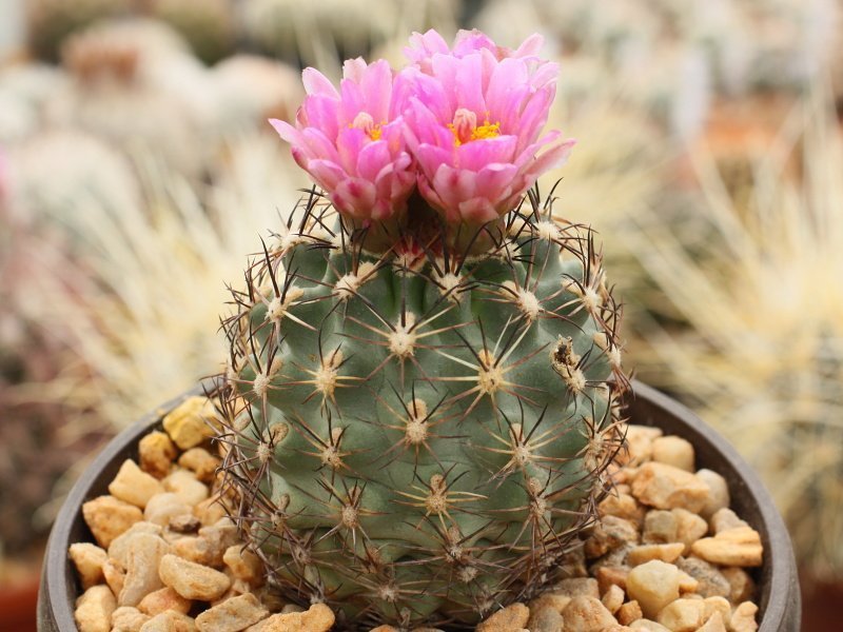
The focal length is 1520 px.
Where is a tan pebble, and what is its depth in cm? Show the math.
Location: (669, 488)
Endpoints: (633, 480), (707, 496)
Apparent size = √((707 - 633)² + (496 - 480)²) = 76 px
Physical size ≈ 1.1 cm
Distance from the camera = focal length · physical size / apparent size = 1520 · 1.1 / 76 = 22.0 cm
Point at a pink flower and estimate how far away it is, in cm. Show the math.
Location: (478, 123)
Endpoints: (472, 33), (487, 220)
Apparent size = √((487 - 472)² + (220 - 33)²) = 188 px
Physical size ≈ 2.3 cm
Distance from the camera = focal length · physical size / apparent size = 1520 · 2.3 / 188 = 18.6 cm
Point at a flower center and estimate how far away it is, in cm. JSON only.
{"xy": [471, 127], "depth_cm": 18.6}
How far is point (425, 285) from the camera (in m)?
0.191
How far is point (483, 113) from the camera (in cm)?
18.8
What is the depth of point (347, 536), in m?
0.194
